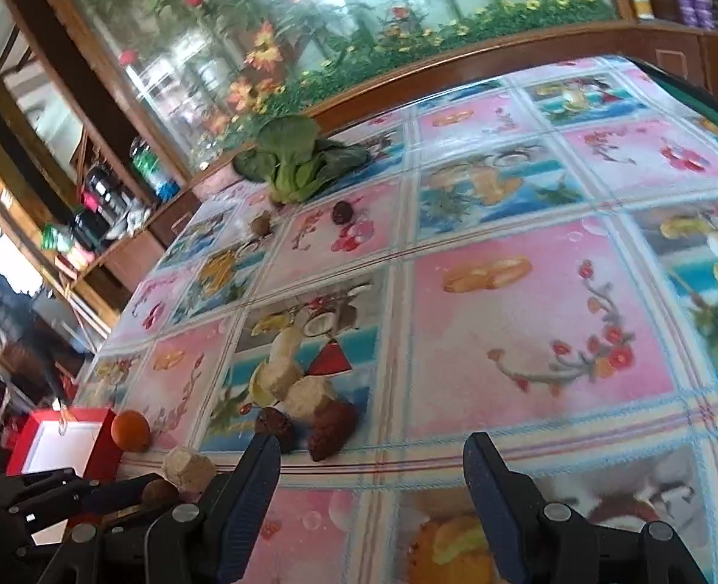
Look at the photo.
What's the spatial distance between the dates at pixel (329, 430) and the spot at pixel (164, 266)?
approx 19.0 in
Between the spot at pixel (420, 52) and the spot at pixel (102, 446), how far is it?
About 50.6 in, straight-line.
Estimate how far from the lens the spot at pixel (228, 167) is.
The depth is 52.4 in.
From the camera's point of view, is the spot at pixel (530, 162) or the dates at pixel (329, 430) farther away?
the spot at pixel (530, 162)
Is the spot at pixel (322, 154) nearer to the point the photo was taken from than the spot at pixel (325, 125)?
yes
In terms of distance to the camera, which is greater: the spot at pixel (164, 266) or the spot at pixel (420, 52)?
The more distant is the spot at pixel (420, 52).
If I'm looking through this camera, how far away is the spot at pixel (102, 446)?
9.3 in or so.
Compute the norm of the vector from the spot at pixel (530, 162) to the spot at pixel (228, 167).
They're about 50.8 in apart.
